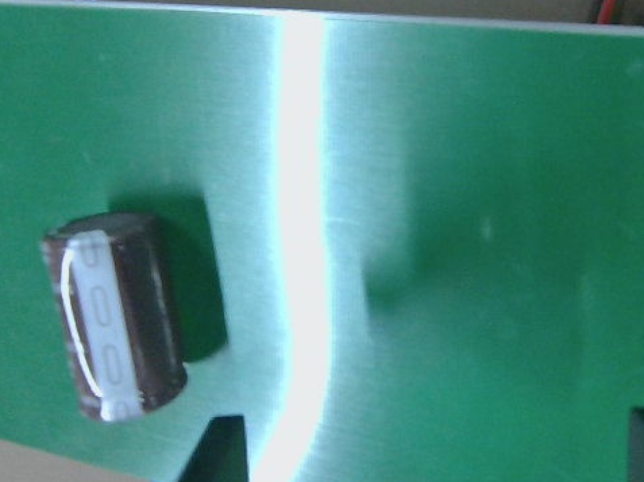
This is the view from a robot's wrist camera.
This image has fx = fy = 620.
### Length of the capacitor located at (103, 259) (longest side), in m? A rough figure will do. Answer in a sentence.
The estimated length of the capacitor located at (103, 259) is 0.06 meters.

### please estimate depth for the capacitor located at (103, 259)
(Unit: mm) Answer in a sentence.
In this image, the depth of the capacitor located at (103, 259) is roughly 165 millimeters.

